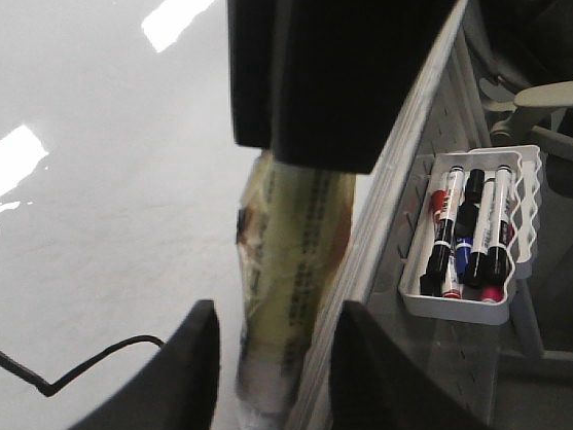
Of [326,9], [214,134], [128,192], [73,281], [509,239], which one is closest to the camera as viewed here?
[326,9]

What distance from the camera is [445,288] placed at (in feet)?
1.456

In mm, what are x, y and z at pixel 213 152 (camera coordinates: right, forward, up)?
(-42, 290, 36)

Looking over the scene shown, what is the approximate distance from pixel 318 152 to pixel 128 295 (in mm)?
157

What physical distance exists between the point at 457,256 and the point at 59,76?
35.4 cm

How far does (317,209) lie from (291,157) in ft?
0.041

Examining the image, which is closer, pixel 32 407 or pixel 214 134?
pixel 32 407

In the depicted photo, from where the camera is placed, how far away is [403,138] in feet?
1.182

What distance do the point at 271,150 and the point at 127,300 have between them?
0.145 meters

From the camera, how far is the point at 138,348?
0.716ft

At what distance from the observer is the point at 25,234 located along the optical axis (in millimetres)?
222

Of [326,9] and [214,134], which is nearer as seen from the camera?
[326,9]

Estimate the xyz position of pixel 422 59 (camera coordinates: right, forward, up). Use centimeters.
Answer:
(2.5, 9.3, 2.9)

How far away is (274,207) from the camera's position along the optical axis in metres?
0.106

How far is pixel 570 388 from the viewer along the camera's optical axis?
104.4cm

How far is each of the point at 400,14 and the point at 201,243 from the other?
18.7 cm

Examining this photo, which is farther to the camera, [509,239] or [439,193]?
[439,193]

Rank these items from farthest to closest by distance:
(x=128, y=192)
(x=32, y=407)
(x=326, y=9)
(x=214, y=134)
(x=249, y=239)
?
(x=214, y=134) → (x=128, y=192) → (x=32, y=407) → (x=249, y=239) → (x=326, y=9)

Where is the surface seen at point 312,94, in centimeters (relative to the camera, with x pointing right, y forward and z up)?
(0.5, 9.3, 2.2)

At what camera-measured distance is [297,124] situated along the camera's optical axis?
0.097 m

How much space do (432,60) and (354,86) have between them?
1.202 ft

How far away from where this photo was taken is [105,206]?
245 millimetres

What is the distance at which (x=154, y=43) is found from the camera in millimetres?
317
